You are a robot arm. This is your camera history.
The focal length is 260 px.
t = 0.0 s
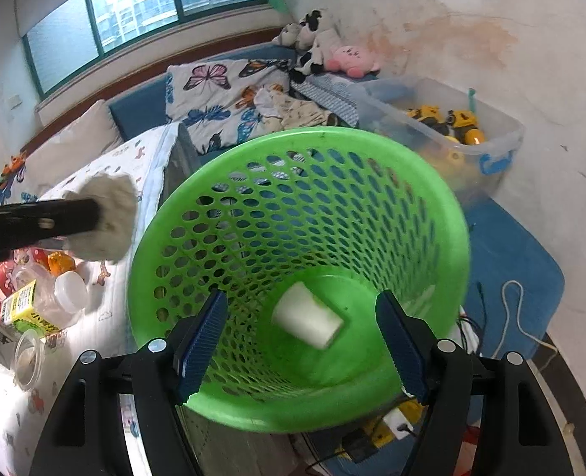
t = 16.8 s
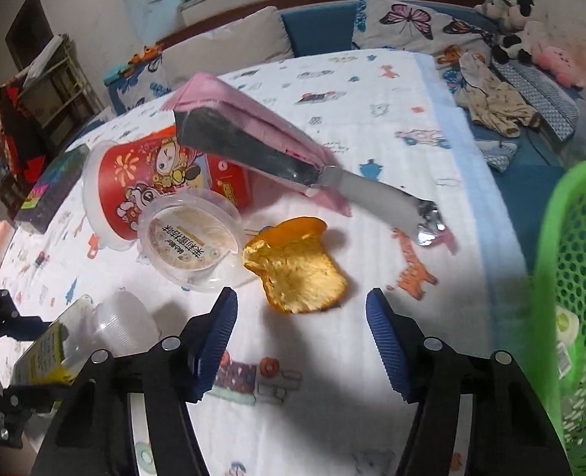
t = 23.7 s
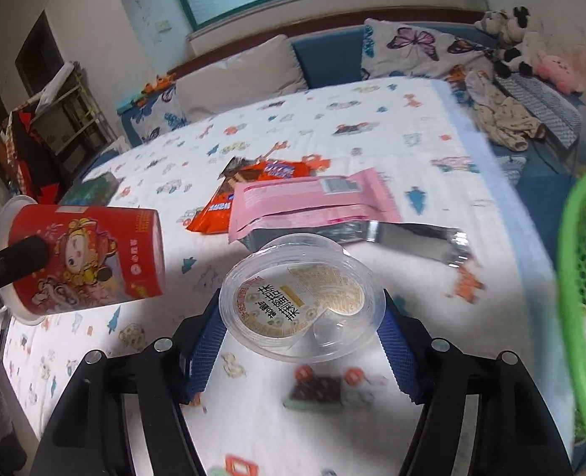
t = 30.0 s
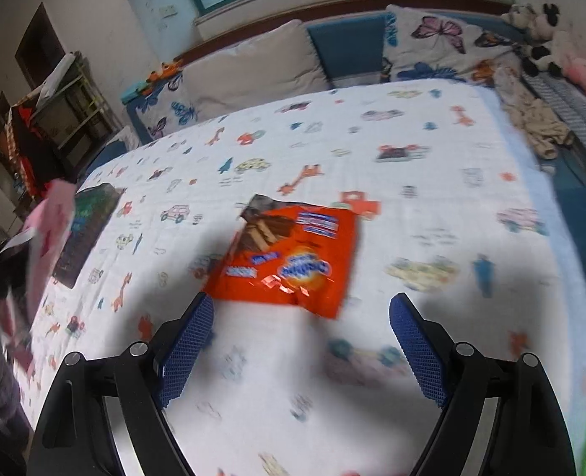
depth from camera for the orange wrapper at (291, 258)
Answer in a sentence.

The orange wrapper at (291, 258) is at a depth of 17.5cm.

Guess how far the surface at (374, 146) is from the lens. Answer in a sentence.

The picture puts the surface at (374, 146) at a depth of 25.4cm.

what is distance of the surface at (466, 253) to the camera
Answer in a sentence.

The distance from the camera to the surface at (466, 253) is 15.5cm.

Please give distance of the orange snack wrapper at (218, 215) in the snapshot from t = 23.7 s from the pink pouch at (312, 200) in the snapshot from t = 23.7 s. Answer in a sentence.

A straight line from the orange snack wrapper at (218, 215) in the snapshot from t = 23.7 s to the pink pouch at (312, 200) in the snapshot from t = 23.7 s would be 9.5cm long.

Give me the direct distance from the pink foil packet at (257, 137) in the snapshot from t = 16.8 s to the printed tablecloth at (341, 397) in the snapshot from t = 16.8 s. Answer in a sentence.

The vector from the pink foil packet at (257, 137) in the snapshot from t = 16.8 s to the printed tablecloth at (341, 397) in the snapshot from t = 16.8 s has a length of 13.8cm.

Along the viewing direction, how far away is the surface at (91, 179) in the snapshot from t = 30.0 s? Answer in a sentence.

Along the camera's viewing axis, the surface at (91, 179) in the snapshot from t = 30.0 s is 58.6cm out.

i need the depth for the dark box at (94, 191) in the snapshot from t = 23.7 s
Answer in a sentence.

The depth of the dark box at (94, 191) in the snapshot from t = 23.7 s is 39.0cm.

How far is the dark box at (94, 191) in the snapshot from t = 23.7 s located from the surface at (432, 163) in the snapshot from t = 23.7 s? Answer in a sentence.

From the dark box at (94, 191) in the snapshot from t = 23.7 s to the surface at (432, 163) in the snapshot from t = 23.7 s it is 55.2cm.

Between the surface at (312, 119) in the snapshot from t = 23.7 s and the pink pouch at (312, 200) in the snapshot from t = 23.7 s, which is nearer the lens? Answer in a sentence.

Weighing the pink pouch at (312, 200) in the snapshot from t = 23.7 s against the surface at (312, 119) in the snapshot from t = 23.7 s for camera distance, the nearer is the pink pouch at (312, 200) in the snapshot from t = 23.7 s.

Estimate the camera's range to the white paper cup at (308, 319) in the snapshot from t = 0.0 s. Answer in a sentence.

Relative to the camera, the white paper cup at (308, 319) in the snapshot from t = 0.0 s sits at a depth of 31.4cm.

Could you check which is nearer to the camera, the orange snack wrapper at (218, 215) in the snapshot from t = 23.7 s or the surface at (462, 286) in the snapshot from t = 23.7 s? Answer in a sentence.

Looking at the orange snack wrapper at (218, 215) in the snapshot from t = 23.7 s and the surface at (462, 286) in the snapshot from t = 23.7 s, the camera sits closer to the surface at (462, 286) in the snapshot from t = 23.7 s.

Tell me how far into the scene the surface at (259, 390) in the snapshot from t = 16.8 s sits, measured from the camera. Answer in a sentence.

The camera sees the surface at (259, 390) in the snapshot from t = 16.8 s at a depth of 11.5cm.

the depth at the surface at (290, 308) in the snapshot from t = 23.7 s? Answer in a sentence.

The depth of the surface at (290, 308) in the snapshot from t = 23.7 s is 10.0cm.

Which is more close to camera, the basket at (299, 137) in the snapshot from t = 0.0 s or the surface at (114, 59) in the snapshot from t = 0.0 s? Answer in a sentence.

Of the surface at (114, 59) in the snapshot from t = 0.0 s and the basket at (299, 137) in the snapshot from t = 0.0 s, the one nearer the lens is the basket at (299, 137) in the snapshot from t = 0.0 s.

